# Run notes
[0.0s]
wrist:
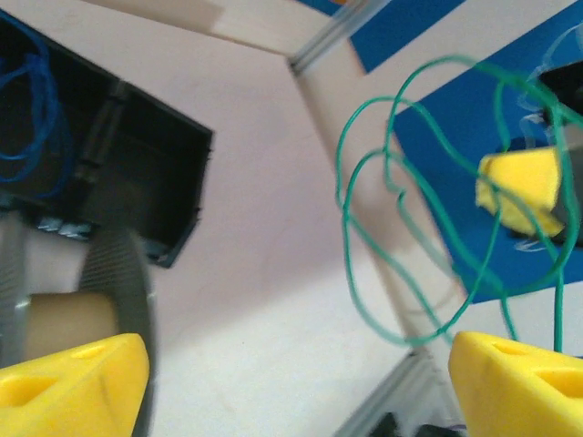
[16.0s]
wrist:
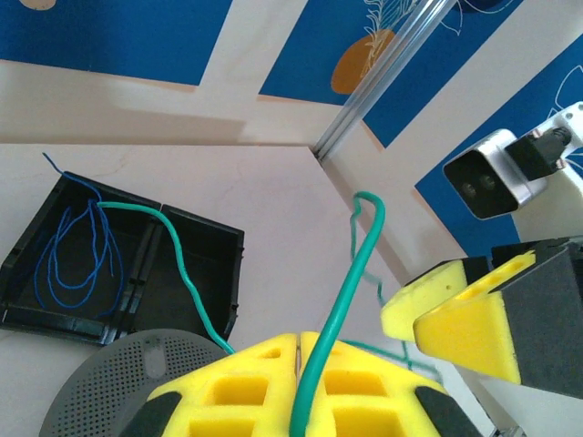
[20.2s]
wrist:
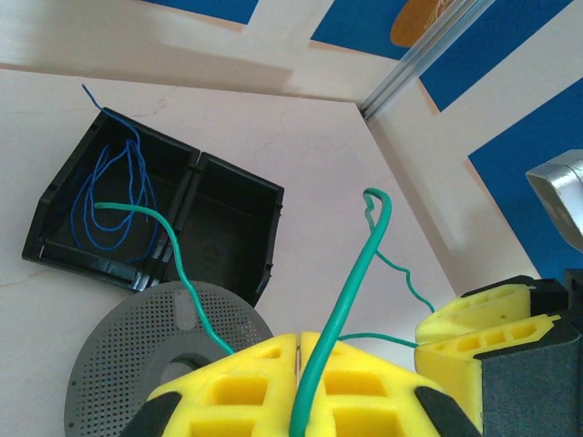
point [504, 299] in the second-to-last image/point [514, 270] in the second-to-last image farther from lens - Point [514, 270] in the second-to-last image
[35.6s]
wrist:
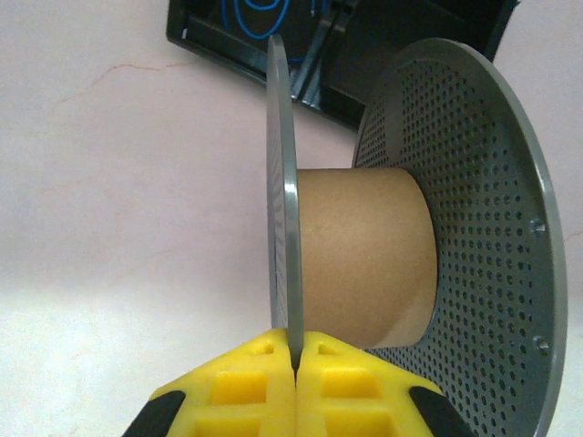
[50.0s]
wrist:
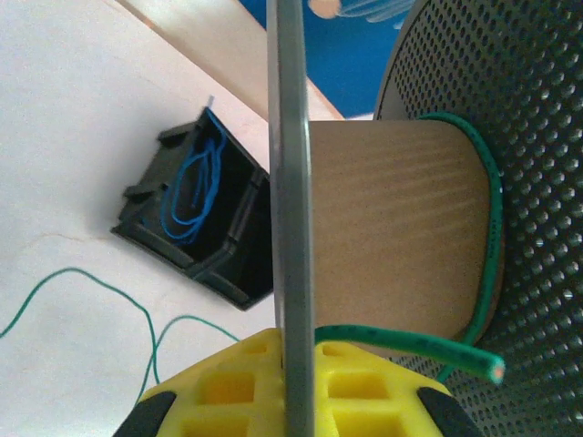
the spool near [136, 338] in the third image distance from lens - 32.7 cm
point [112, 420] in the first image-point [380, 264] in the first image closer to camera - Point [112, 420] in the first image
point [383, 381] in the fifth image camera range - 6.9 cm
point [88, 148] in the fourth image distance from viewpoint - 30.0 cm
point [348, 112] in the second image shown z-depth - 85.6 cm
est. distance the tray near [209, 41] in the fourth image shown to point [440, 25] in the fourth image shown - 20.2 cm
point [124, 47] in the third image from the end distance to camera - 50.4 cm
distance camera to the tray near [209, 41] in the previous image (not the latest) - 28.8 cm
